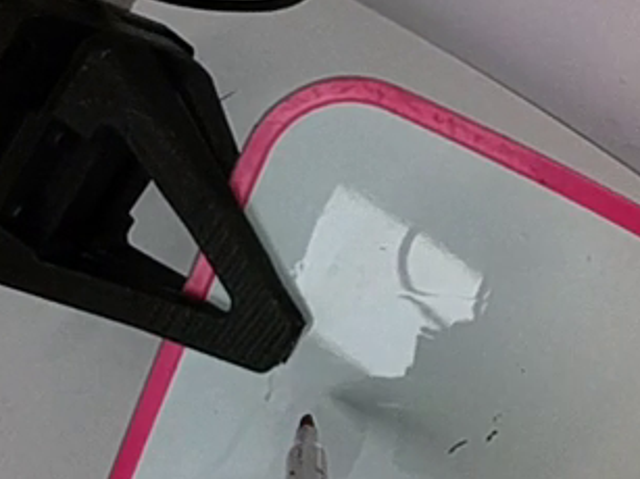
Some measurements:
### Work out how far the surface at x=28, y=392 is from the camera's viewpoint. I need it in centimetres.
about 33.5 centimetres

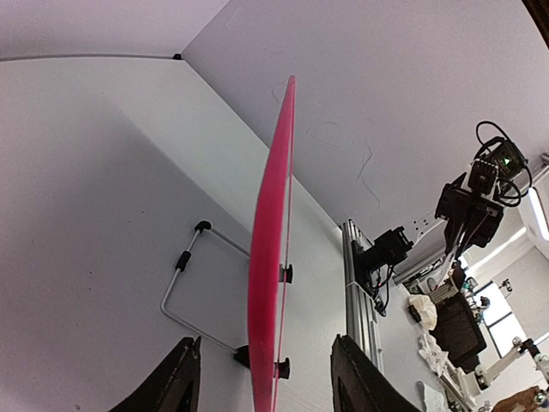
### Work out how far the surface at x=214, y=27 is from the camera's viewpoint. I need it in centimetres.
about 74.8 centimetres

